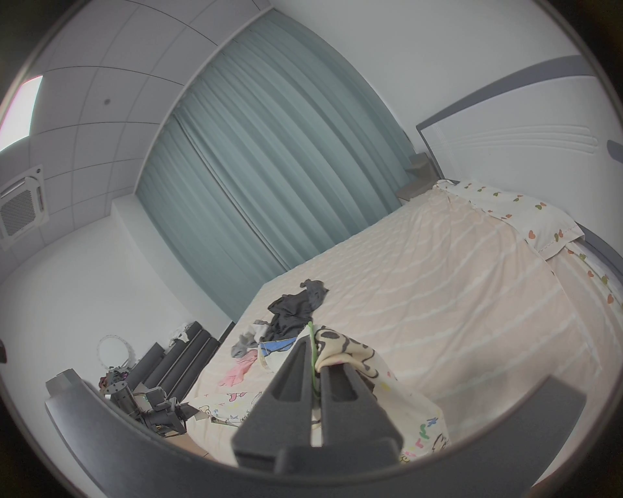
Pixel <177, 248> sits 217 centimeters from the camera.
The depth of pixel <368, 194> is 144 centimeters.
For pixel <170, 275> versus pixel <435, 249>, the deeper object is pixel <170, 275>.
